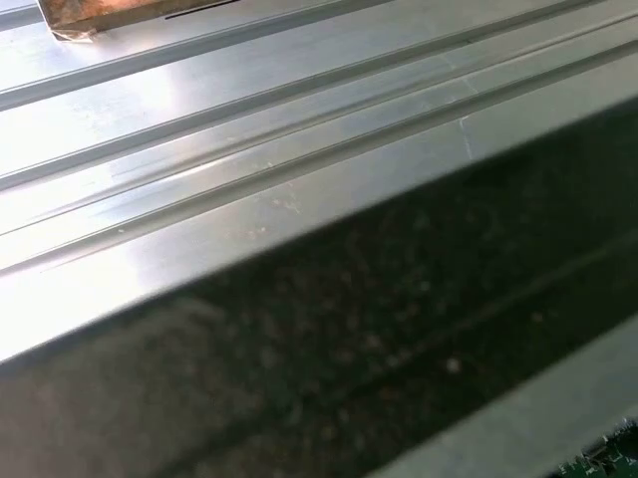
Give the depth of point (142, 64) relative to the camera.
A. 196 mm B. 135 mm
A.
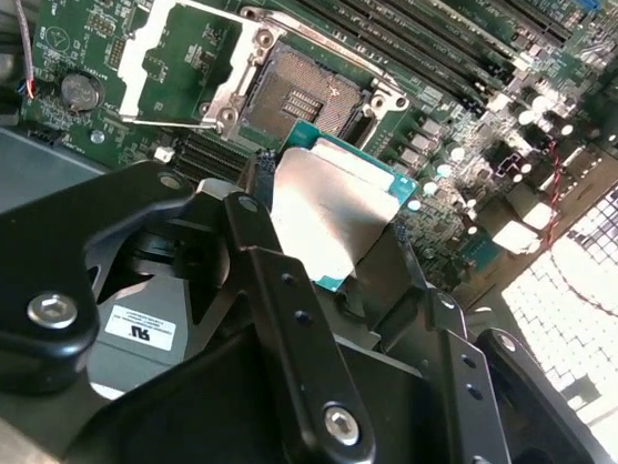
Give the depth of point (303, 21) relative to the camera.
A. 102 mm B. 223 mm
B.
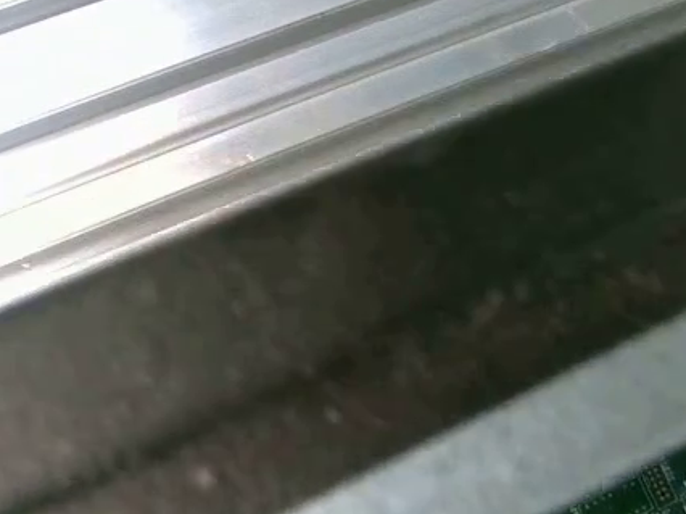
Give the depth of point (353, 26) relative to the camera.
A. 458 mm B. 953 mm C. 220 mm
C.
